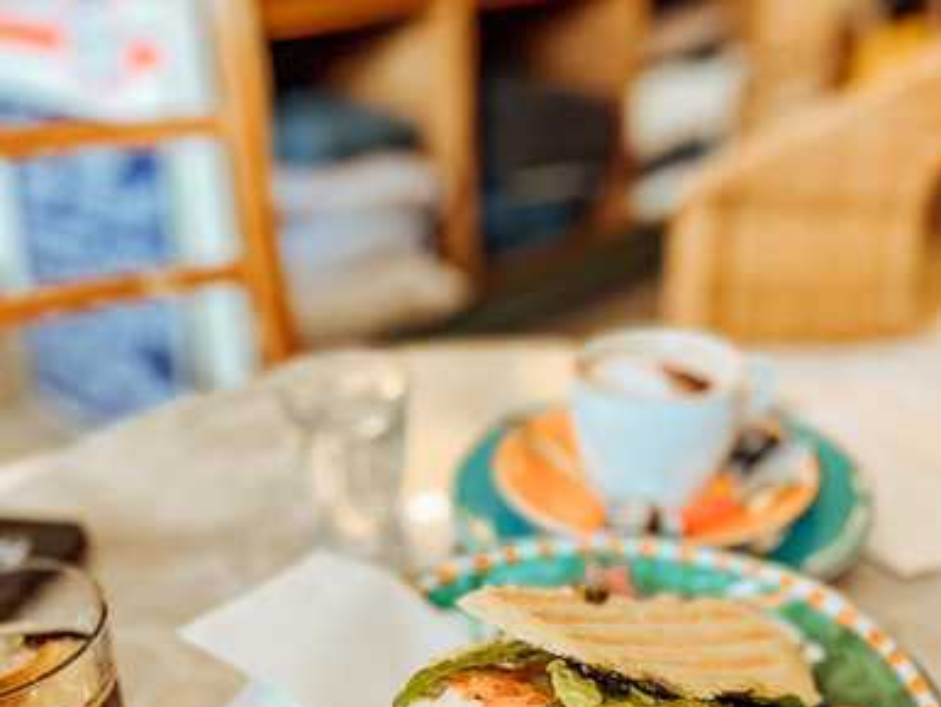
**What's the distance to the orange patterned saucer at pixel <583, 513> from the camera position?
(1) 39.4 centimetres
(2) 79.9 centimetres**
(2) 79.9 centimetres

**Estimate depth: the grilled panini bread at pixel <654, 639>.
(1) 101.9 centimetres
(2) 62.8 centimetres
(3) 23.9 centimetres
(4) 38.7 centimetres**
(2) 62.8 centimetres

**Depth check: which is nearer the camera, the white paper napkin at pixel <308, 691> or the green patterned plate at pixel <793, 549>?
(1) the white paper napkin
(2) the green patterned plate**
(1) the white paper napkin

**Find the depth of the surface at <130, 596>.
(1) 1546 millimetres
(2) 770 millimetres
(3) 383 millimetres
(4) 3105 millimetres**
(2) 770 millimetres

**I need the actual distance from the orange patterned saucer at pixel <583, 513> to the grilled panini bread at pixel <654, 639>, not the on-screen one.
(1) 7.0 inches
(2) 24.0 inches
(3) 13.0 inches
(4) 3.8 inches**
(1) 7.0 inches

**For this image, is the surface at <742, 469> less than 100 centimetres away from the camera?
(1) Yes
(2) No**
(1) Yes

